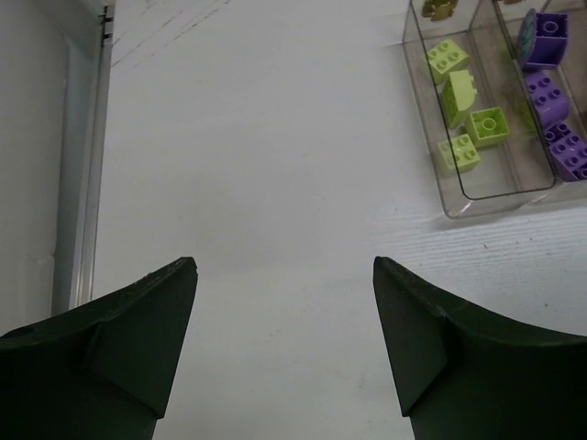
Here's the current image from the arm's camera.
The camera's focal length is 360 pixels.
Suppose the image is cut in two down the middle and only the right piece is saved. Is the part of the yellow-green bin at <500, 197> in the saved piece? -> yes
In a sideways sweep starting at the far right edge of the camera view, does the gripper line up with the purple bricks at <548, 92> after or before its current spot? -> before
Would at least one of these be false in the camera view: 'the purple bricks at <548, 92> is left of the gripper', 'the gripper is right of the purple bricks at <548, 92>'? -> yes
